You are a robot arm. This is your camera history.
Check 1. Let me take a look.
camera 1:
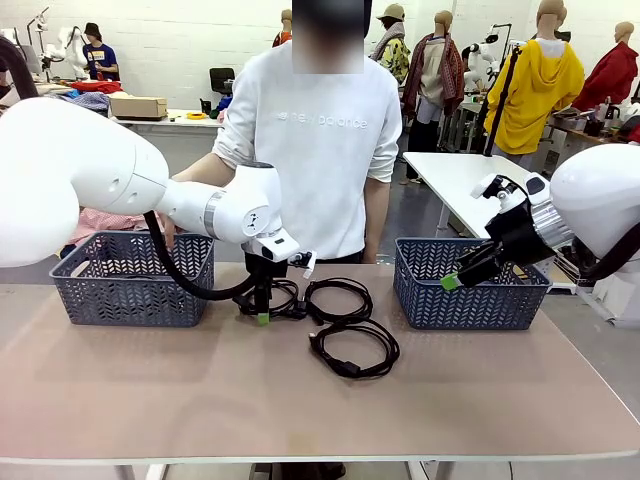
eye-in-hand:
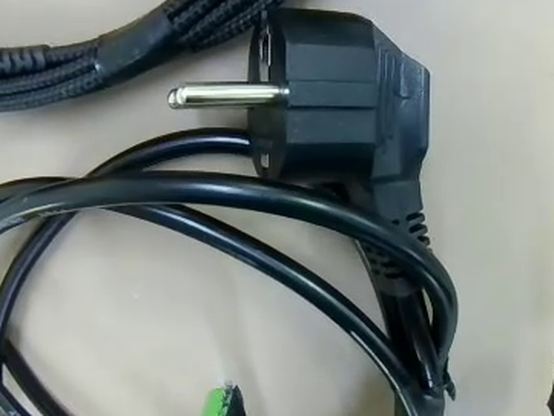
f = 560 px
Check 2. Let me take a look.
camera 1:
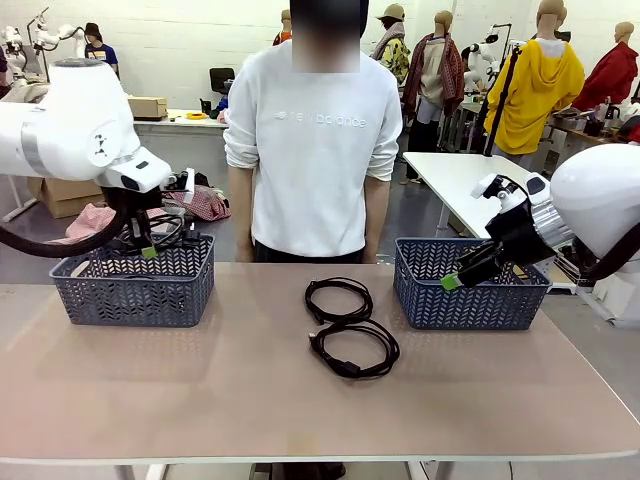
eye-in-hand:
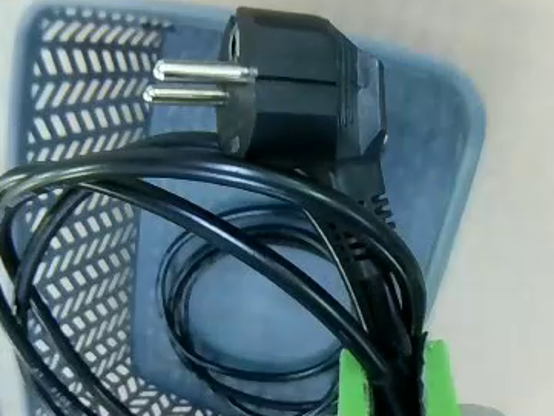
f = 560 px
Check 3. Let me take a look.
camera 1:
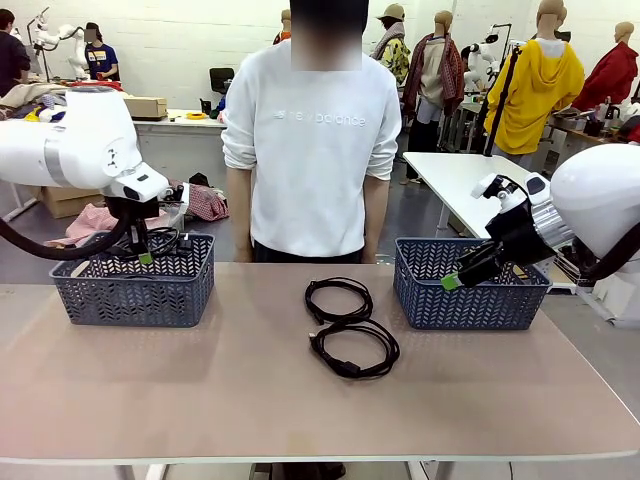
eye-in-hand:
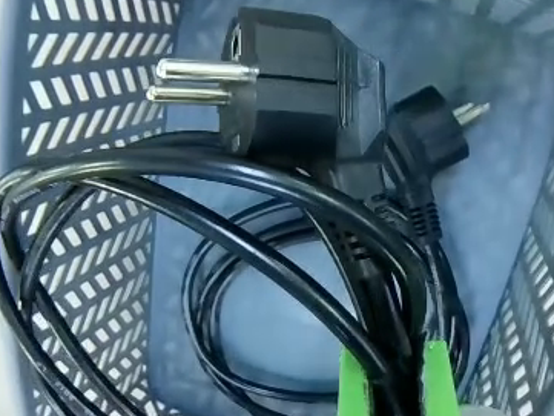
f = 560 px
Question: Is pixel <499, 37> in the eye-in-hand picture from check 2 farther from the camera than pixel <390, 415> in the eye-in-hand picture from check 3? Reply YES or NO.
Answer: YES

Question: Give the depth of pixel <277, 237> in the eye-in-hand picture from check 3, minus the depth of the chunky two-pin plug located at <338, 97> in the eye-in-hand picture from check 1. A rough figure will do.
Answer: 0.19 m

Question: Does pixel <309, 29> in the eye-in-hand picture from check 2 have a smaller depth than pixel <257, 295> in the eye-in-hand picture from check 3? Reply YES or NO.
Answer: YES

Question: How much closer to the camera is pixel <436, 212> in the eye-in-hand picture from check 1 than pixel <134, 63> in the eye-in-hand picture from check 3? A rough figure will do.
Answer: 0.12 m

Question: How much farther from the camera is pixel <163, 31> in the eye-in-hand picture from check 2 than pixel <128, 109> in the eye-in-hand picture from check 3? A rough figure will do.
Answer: 0.08 m

